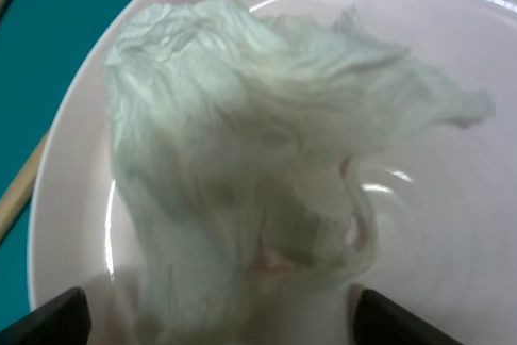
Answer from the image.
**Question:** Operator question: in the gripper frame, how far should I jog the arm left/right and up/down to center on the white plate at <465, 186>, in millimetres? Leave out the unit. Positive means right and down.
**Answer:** (67, -31)

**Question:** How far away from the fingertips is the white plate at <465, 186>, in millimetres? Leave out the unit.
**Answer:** 75

